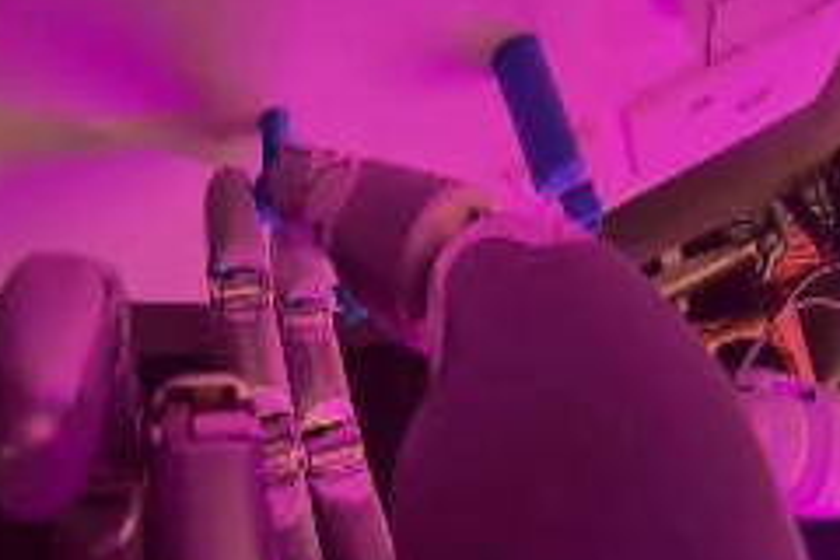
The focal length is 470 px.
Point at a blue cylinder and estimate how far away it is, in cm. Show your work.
Pixel: (554, 162)
Endpoints: (511, 37), (564, 189)
Size in the image = √((564 - 511)² + (189 - 37)²) = 161 px
True size ≈ 4.3 cm
Depth = focal length · true size / size in the image = 470 · 4.3 / 161 = 12.6 cm
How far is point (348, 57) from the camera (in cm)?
12.2
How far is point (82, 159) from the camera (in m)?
0.108
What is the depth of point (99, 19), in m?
0.078
